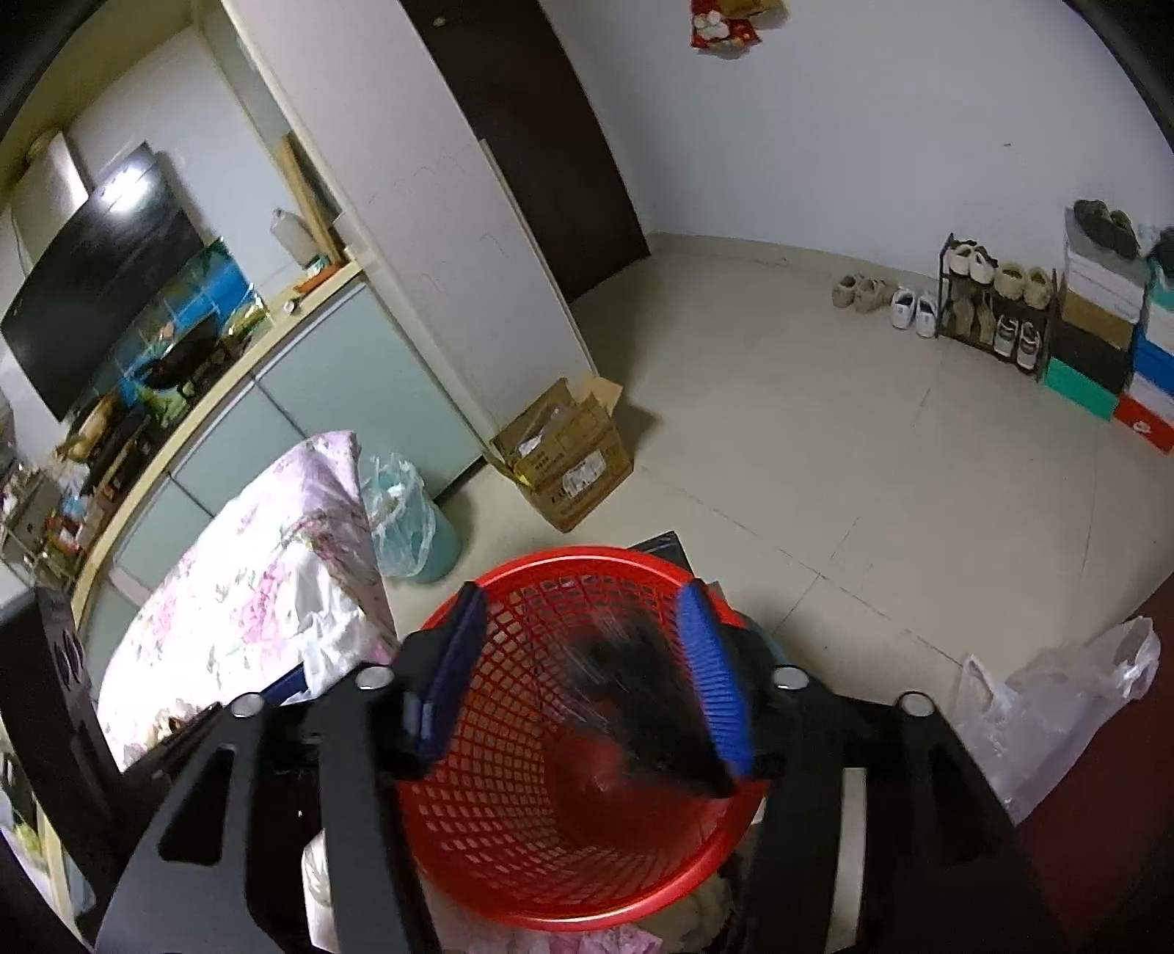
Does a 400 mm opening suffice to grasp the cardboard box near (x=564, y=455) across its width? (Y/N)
Y

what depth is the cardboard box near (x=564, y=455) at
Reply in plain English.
From the lens, the cardboard box near (x=564, y=455) is about 1051 mm away.

